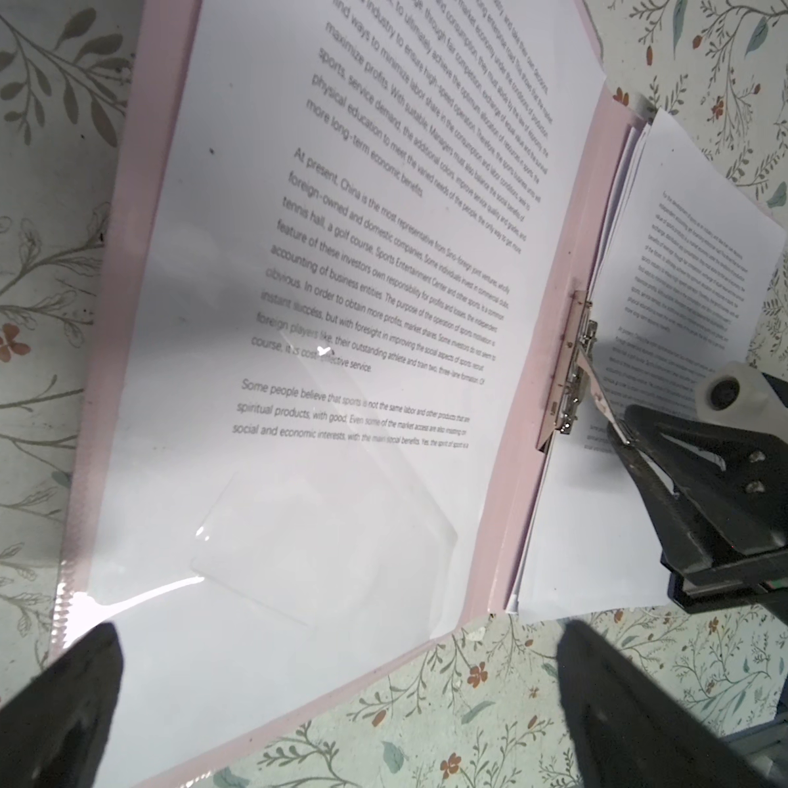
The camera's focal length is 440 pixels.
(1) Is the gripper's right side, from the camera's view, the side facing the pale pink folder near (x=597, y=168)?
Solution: yes
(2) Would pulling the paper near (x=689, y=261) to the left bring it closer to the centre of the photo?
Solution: yes
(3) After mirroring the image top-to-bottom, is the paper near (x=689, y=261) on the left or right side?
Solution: right
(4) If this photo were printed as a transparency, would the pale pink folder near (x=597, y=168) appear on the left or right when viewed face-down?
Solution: left
